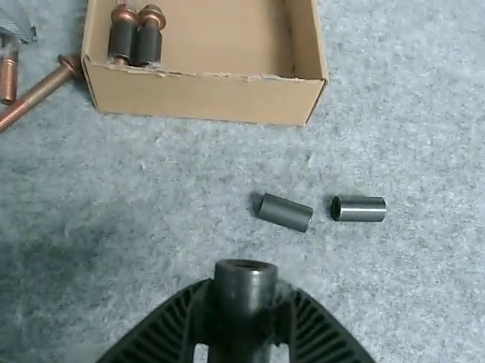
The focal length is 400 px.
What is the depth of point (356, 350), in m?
0.091
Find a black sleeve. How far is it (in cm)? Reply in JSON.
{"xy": [245, 336], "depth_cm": 10.7}
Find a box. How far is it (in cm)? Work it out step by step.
Pixel: (204, 85)
Endpoints: (82, 62), (326, 62)
Span in pixels = 326 − 82 = 244 px
Physical span ≈ 15.2 cm
Depth = focal length × physical span / span in pixels = 400 × 15.2 / 244 = 24.9 cm
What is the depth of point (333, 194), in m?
0.295
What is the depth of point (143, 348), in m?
0.088
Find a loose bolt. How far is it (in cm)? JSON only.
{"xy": [33, 90], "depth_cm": 26.7}
